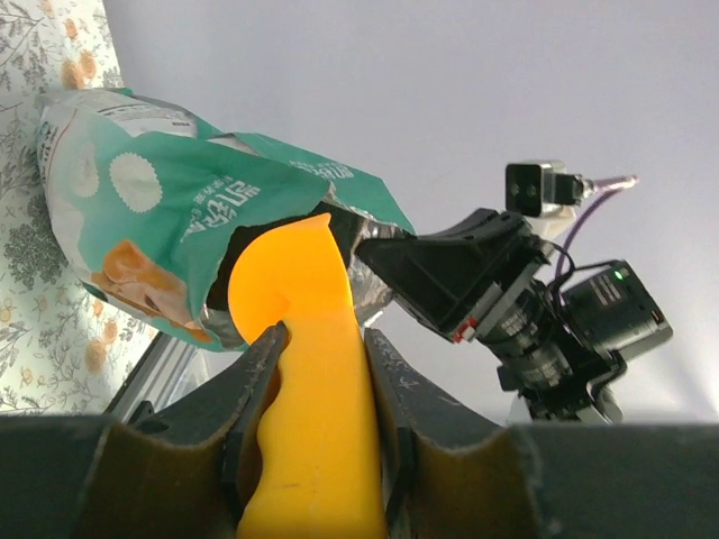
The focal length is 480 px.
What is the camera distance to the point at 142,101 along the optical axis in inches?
15.88

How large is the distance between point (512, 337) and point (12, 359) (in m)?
0.421

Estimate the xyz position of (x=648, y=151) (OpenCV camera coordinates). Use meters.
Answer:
(0.390, -0.160, 0.673)

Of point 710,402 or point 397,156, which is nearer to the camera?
point 397,156

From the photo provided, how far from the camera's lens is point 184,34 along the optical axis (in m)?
0.624

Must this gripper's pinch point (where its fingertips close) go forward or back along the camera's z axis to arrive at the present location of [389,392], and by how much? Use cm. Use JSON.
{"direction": "back", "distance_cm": 5.7}

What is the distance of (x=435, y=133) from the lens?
0.679m

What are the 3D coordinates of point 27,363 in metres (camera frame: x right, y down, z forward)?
(-0.302, 0.085, 0.417)

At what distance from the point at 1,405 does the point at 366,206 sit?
353mm

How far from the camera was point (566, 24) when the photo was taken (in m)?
0.609

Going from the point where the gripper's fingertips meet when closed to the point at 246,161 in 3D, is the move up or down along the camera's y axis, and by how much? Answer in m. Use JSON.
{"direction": "up", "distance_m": 0.088}

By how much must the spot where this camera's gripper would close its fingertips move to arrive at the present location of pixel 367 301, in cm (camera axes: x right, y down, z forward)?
(1.7, 0.2, 19.0)

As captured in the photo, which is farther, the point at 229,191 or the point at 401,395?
the point at 229,191

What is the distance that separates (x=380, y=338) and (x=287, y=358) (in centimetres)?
2.6

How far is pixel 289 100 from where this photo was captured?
26.15 inches

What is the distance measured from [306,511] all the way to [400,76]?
649 millimetres

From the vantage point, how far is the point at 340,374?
4.31 inches

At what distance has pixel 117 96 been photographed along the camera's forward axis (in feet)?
1.374

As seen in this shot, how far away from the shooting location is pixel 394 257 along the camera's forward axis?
33.3cm

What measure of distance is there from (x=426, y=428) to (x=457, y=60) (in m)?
0.645

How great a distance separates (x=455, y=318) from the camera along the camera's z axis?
13.25 inches

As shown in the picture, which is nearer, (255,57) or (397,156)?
(255,57)

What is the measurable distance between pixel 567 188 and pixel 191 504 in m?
0.366

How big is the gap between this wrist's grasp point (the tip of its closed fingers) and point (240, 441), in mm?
79

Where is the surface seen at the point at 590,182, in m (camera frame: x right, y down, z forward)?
(0.172, -0.065, 0.370)

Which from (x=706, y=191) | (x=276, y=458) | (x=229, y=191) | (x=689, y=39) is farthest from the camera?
(x=706, y=191)

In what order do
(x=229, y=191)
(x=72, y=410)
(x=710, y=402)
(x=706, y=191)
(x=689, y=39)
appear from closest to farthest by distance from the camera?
(x=229, y=191) → (x=72, y=410) → (x=689, y=39) → (x=706, y=191) → (x=710, y=402)
